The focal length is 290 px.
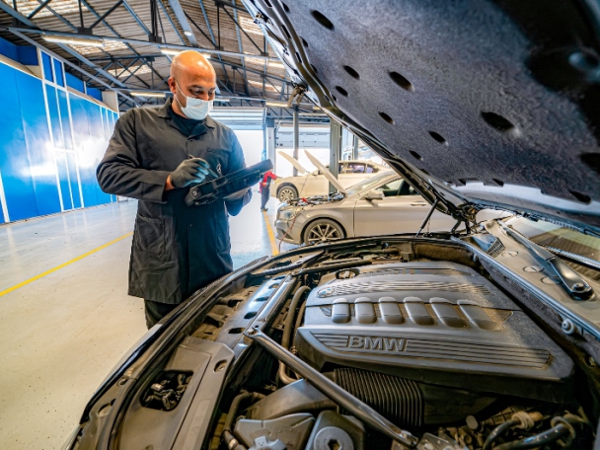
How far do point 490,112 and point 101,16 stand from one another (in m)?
8.82

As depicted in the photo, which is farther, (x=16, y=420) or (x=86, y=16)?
(x=86, y=16)

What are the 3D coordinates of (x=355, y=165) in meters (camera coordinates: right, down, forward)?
(1.75, -1.86, 8.96)

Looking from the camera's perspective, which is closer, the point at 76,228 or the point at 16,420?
the point at 16,420

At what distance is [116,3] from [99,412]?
7.94m

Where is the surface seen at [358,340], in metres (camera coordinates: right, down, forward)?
(0.17, 0.34, 0.84)

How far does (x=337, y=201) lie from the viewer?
157 inches

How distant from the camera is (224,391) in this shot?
0.79 meters

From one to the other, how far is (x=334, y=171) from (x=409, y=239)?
447 cm

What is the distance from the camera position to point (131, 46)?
8.71 metres

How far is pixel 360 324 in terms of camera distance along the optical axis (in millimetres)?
897

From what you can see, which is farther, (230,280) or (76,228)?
(76,228)

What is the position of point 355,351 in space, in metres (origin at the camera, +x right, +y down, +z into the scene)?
(0.16, 0.36, 0.81)

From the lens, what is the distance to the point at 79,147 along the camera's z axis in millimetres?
9741

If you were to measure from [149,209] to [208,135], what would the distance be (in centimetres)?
52

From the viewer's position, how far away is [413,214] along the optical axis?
11.9ft

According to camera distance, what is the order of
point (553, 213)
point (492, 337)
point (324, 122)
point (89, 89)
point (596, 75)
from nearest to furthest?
point (596, 75) < point (553, 213) < point (492, 337) < point (89, 89) < point (324, 122)

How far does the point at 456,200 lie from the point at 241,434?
130cm

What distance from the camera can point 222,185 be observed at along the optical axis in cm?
149

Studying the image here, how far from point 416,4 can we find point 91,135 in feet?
42.0

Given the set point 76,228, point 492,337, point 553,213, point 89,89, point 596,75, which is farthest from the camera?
point 89,89

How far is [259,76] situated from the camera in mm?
11704

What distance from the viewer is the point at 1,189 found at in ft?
22.2
